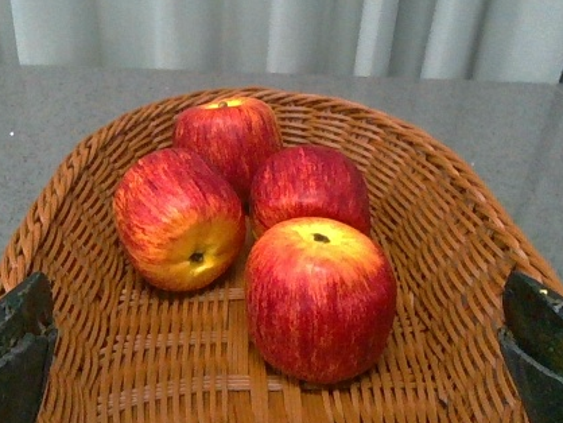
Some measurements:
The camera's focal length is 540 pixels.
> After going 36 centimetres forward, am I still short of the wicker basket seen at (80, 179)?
no
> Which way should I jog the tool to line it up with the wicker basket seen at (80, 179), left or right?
left
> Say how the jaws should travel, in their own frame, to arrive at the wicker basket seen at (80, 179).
left by 8.7 centimetres / down by 8.9 centimetres / forward by 18.2 centimetres
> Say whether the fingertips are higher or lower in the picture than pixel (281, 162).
lower
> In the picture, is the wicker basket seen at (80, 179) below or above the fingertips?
above
